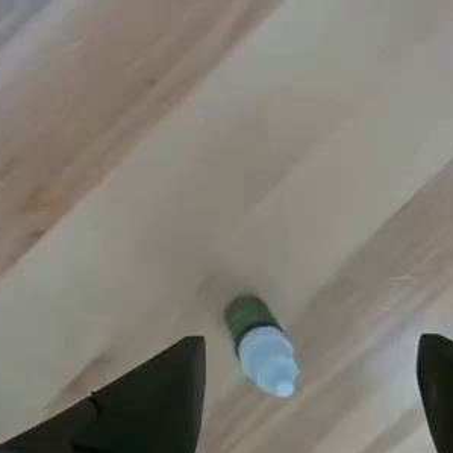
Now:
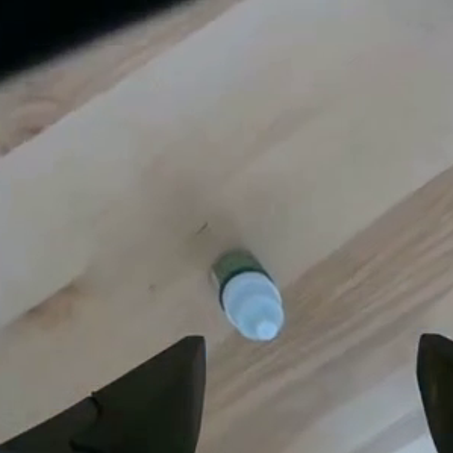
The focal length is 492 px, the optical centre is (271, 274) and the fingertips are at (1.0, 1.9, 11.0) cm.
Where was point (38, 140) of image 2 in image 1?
[43, 241]
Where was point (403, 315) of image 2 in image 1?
[405, 317]
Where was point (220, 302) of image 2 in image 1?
[235, 353]
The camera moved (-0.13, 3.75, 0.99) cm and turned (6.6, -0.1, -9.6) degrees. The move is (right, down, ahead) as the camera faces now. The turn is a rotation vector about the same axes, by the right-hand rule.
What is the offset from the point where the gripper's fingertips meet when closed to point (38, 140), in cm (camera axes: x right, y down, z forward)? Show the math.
Same point in image 1: (43, 241)
Lens distortion: small
With the camera's turn undone = (43, 241) rotated by (-6.6, 0.1, 9.6) degrees = (49, 260)
Parallax in y = 260 − 140 = 120 px
Pixels from centre = 260 − 274 = -14 px
Depth = (focal length × move down − pixels from centre × move ahead) / parallax = (492 × 3.75 − (-14) × 0.99) / 120 = (1845 − (-13.86)) / 120 = 1858.86 / 120 = 15.5 cm
Right of the camera = (x − centre x) × depth / focal length = (38 − 271) × 15.5 / 492 = -7.3 cm
Down from the camera = (y − centre y) × depth / focal length = (140 − 274) × 15.5 / 492 = -4.2 cm
Offset = (right, down, depth) − fingertips = (-7.3, -4.2, 15.5) − (1.0, 1.9, 11.0) = (-8.3, -6.1, 4.5) cm
Between the fingers? no
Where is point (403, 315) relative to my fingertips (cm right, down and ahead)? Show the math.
Same point in image 1: (405, 317)
Lens distortion: small
With the camera's turn undone = (405, 317) rotated by (-6.6, 0.1, 9.6) degrees = (395, 397)
Parallax in y = 397 − 315 = 82 px
Pixels from centre = 397 − 274 = 123 px
Depth = (focal length × move down − pixels from centre × move ahead) / parallax = (492 × 3.75 − 123 × 0.99) / 82 = (1845 − 121.77) / 82 = 1723.23 / 82 = 21.0 cm
Right of the camera = (x − centre x) × depth / focal length = (403 − 271) × 21.0 / 492 = 5.6 cm
Down from the camera = (y − centre y) × depth / focal length = (315 − 274) × 21.0 / 492 = 1.8 cm
Offset = (right, down, depth) − fingertips = (5.6, 1.8, 21.0) − (1.0, 1.9, 11.0) = (4.6, -0.1, 10.0) cm
Between the fingers? no
